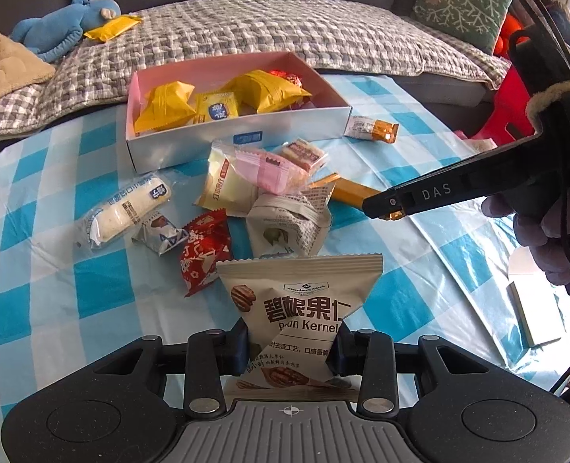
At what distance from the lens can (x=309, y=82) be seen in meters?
0.39

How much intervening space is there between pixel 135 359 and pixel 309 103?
38.7 cm

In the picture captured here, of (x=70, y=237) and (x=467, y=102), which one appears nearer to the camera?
(x=70, y=237)

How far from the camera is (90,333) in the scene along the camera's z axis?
189 mm

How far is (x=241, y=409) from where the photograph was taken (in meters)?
0.06

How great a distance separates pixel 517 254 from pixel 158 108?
45.1cm

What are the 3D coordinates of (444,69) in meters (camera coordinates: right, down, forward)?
(0.393, -0.411, 0.583)

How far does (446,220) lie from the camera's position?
0.958 ft

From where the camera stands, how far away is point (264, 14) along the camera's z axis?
1.616ft

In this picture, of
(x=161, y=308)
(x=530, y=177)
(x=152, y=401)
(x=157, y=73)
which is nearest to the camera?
(x=152, y=401)

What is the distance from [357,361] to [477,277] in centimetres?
23.0

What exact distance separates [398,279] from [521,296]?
154 millimetres

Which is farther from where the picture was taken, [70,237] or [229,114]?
[229,114]

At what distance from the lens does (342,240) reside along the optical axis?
0.26m

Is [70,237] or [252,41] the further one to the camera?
[252,41]

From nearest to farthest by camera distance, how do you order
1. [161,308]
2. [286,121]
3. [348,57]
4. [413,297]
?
1. [161,308]
2. [413,297]
3. [286,121]
4. [348,57]

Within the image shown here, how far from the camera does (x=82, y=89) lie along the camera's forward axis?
0.35 m

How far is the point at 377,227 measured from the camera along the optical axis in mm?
275

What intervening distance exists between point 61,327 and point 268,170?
21.3cm

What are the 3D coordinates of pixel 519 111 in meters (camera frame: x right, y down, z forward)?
(0.542, -0.291, 0.489)

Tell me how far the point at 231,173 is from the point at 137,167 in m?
0.10

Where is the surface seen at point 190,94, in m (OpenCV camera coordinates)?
(-0.139, -0.203, 0.390)

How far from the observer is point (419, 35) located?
0.64 meters
